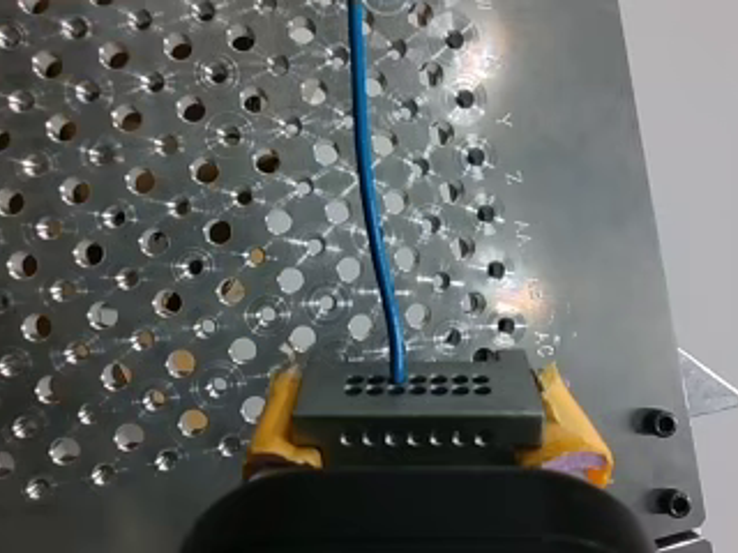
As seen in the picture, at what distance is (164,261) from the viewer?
22.9 centimetres

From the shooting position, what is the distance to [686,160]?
0.271m

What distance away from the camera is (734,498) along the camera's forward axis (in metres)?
0.269

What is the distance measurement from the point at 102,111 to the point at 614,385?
0.196m

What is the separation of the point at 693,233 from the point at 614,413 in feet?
0.267

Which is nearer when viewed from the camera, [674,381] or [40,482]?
[40,482]

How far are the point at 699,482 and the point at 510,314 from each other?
0.095 metres

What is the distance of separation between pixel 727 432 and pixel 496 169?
142mm

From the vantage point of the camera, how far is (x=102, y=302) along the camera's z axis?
0.227 meters

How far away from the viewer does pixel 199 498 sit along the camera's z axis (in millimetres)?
230

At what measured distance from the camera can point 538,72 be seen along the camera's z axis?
0.795 ft

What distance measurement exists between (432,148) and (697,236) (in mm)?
116

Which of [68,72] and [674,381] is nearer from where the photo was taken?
[68,72]

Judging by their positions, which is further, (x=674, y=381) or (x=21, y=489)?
(x=674, y=381)

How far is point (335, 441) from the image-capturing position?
112 millimetres

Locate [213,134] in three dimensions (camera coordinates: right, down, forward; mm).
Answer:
(-50, -46, 231)

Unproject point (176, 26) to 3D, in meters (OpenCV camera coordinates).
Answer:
(-0.061, -0.080, 0.230)

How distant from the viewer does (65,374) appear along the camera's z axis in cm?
22.6

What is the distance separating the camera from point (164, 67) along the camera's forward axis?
22.9cm

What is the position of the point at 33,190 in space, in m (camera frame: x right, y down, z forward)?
(-0.105, -0.027, 0.225)

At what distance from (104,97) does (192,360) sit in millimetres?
88
